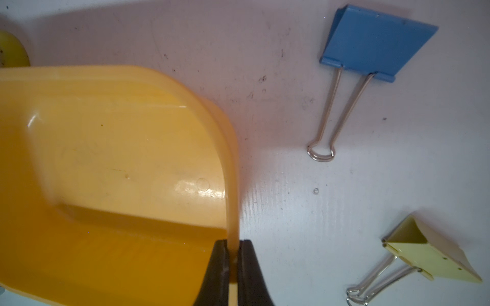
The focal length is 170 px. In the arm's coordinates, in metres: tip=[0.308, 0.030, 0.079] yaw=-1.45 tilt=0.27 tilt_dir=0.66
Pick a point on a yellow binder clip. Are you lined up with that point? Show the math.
Yellow binder clip: pixel (429, 256)
Where the gripper would land: (239, 250)
Offset right in the image ≈ 0.142 m
Offset up in the image ≈ -0.032 m
Image right, in the arm's axes = (cos(yaw), sin(yaw)) = (cos(-1.45), sin(-1.45)) = (0.121, -0.993)
Image up, in the arm's axes = (-sin(yaw), cos(yaw)) = (0.993, 0.121)
Move = offset right * image right + offset up * image up = 0.142 * (0.121, -0.993) + (-0.032) * (0.993, 0.121) = (-0.015, -0.145) m
Target = tip + move = (0.308, 0.030) + (-0.015, -0.145) = (0.293, -0.115) m
Distance to move = sqrt((-0.015)^2 + (-0.145)^2) = 0.146 m
Lined up (within 0.02 m)? 0.146 >= 0.02, so no
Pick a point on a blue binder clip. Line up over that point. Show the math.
Blue binder clip: pixel (371, 45)
Where the gripper would land: (239, 250)
Offset right in the image ≈ 0.077 m
Offset up in the image ≈ 0.110 m
Image right, in the arm's axes = (cos(yaw), sin(yaw)) = (cos(-1.45), sin(-1.45)) = (0.121, -0.993)
Image up, in the arm's axes = (-sin(yaw), cos(yaw)) = (0.993, 0.121)
Move = offset right * image right + offset up * image up = 0.077 * (0.121, -0.993) + 0.110 * (0.993, 0.121) = (0.119, -0.063) m
Target = tip + move = (0.308, 0.030) + (0.119, -0.063) = (0.427, -0.033) m
Distance to move = sqrt(0.119^2 + (-0.063)^2) = 0.135 m
Lined up to begin with (within 0.02 m)? 0.135 >= 0.02, so no
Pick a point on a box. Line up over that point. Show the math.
Box: pixel (119, 145)
Where the gripper would land: (239, 250)
Offset right in the image ≈ -0.126 m
Offset up in the image ≈ 0.038 m
Image right, in the arm's axes = (cos(yaw), sin(yaw)) = (cos(-1.45), sin(-1.45)) = (0.121, -0.993)
Image up, in the arm's axes = (-sin(yaw), cos(yaw)) = (0.993, 0.121)
Move = offset right * image right + offset up * image up = -0.126 * (0.121, -0.993) + 0.038 * (0.993, 0.121) = (0.022, 0.130) m
Target = tip + move = (0.308, 0.030) + (0.022, 0.130) = (0.330, 0.160) m
Distance to move = sqrt(0.022^2 + 0.130^2) = 0.132 m
Lined up to begin with (within 0.02 m)? 0.132 >= 0.02, so no
